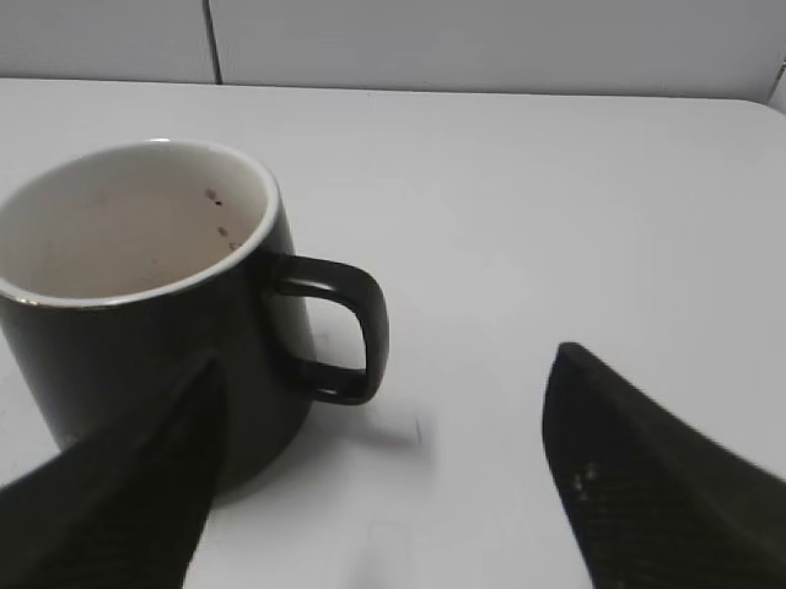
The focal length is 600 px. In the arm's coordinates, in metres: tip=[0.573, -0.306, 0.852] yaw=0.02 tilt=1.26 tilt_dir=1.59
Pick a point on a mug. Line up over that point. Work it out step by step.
Mug: at (149, 257)
Spot straight below the gripper: (391, 577)
Offset right in the image ≈ -0.085 m
Offset up in the image ≈ 0.096 m
Image right, in the arm's axes = (cos(yaw), sin(yaw)) = (cos(0.02), sin(0.02)) = (1.000, 0.020)
Image up, in the arm's axes = (-sin(yaw), cos(yaw)) = (-0.020, 1.000)
Move = offset right · image right + offset up · image up = -0.085 · (1.000, 0.020) + 0.096 · (-0.020, 1.000) = (-0.087, 0.094) m
Goal = tip + move = (0.573, -0.306) + (-0.087, 0.094) = (0.486, -0.212) m
Distance to move = √((-0.087)² + 0.094²) = 0.128 m
Lined up already (within 0.02 m)? 0.128 ≥ 0.02, so no
